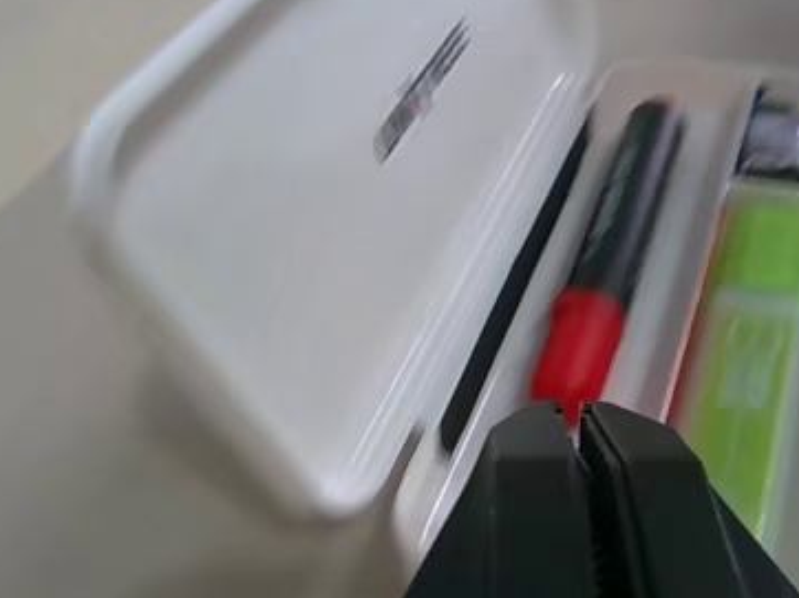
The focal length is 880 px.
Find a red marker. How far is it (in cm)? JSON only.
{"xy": [590, 307], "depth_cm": 20.7}
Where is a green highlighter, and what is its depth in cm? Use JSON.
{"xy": [758, 316], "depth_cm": 21.3}
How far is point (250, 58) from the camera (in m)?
0.155
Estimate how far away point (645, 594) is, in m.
0.065
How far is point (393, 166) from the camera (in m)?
0.192
